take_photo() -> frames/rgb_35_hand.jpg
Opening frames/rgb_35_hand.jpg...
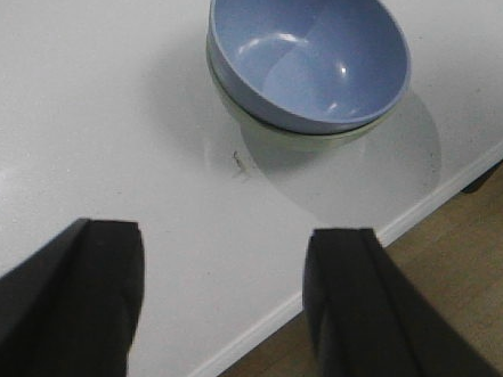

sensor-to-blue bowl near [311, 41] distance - 15.9 inches
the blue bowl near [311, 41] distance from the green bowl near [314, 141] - 4.1 inches
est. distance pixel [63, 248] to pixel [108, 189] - 10.9 inches
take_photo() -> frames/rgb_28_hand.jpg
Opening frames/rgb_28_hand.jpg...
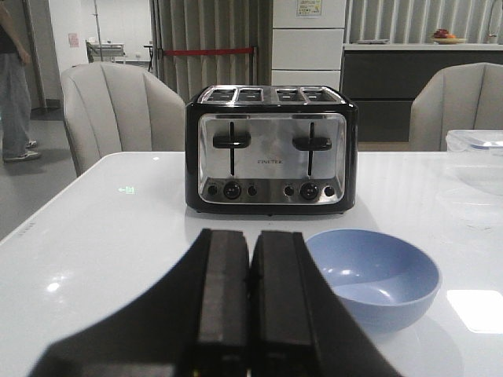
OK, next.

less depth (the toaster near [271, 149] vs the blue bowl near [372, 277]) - the blue bowl
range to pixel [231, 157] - 22.4 inches
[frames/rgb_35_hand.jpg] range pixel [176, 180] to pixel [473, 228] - 40.4 inches
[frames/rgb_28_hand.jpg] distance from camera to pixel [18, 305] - 16.0 inches
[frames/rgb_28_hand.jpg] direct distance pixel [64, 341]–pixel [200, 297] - 1.1 inches
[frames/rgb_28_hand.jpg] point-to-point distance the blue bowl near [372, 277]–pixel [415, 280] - 1.9 inches
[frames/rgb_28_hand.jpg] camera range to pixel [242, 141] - 21.7 inches
